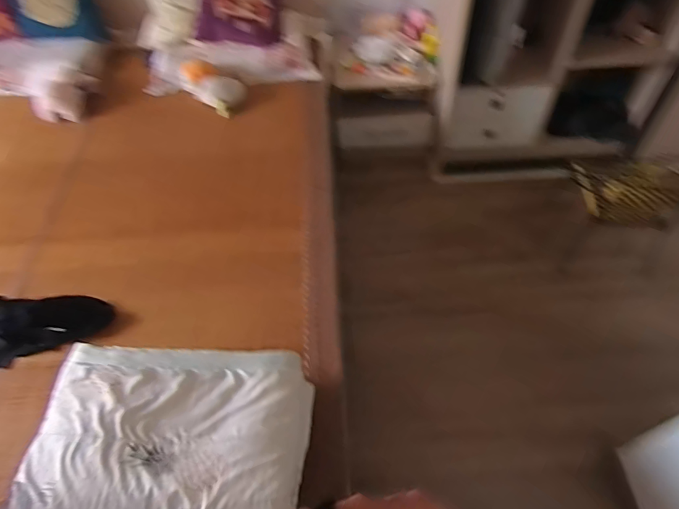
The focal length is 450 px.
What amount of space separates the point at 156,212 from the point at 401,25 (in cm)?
139.4

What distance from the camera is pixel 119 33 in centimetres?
190.9

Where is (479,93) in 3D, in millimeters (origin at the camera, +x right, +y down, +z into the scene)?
(579, -667, 1851)

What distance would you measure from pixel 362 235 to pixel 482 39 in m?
0.891

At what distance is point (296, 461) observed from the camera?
2.798 ft

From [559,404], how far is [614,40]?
1.531 meters

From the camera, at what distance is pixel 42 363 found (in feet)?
3.846

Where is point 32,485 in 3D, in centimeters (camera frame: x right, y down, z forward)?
(-56.6, 42.7, 84.0)

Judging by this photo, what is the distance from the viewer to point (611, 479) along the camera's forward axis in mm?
1211

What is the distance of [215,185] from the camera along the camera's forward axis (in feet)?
4.523

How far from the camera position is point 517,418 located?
1375mm

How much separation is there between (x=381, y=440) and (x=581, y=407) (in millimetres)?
611

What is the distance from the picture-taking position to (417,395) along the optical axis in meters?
1.471

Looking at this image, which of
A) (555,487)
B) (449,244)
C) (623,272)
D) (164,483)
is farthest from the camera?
(623,272)

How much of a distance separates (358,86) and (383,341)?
1.093 meters

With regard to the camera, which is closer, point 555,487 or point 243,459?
point 243,459

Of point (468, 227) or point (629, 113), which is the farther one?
point (629, 113)

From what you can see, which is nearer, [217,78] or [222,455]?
[222,455]

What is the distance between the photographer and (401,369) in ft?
4.882

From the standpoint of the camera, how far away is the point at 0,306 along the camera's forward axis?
4.065 ft

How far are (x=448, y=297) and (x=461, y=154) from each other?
2.742 feet

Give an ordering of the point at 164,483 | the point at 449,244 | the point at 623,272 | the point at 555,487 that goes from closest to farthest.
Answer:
the point at 164,483
the point at 555,487
the point at 449,244
the point at 623,272

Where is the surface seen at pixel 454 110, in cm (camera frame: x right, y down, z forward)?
(48.9, -61.0, 189.9)
